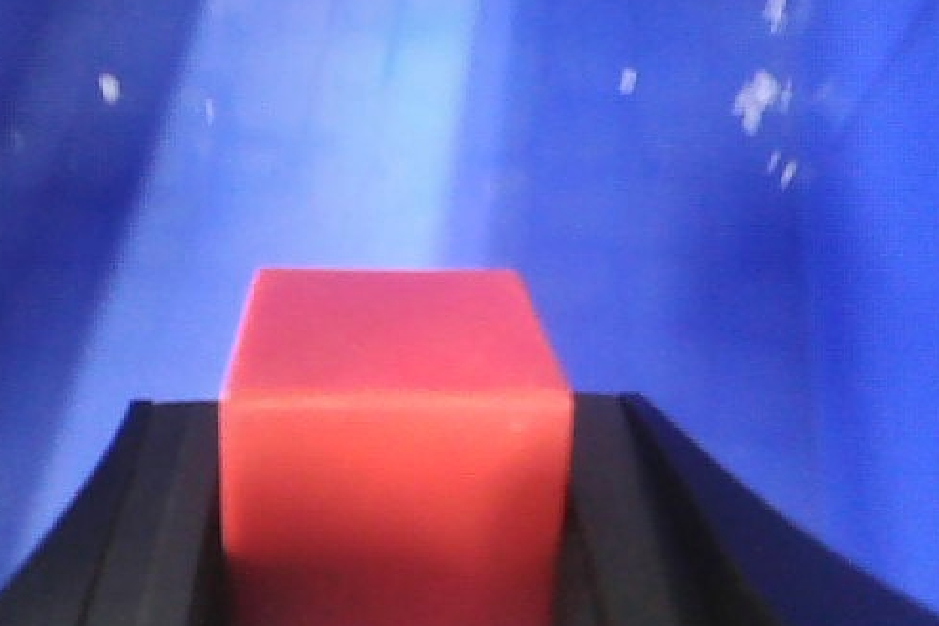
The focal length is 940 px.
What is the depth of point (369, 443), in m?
0.091
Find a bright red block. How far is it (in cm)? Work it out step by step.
Position in the image: (394, 411)
Edge pixels: (222, 475), (565, 475)
Span in the image = 565 - 222 = 343 px
Physical span ~ 3.4 cm
Distance from the camera = focal length * physical span / span in the image = 940 * 3.4 / 343 = 9.3 cm
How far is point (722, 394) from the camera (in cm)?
30.8
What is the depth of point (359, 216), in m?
0.348
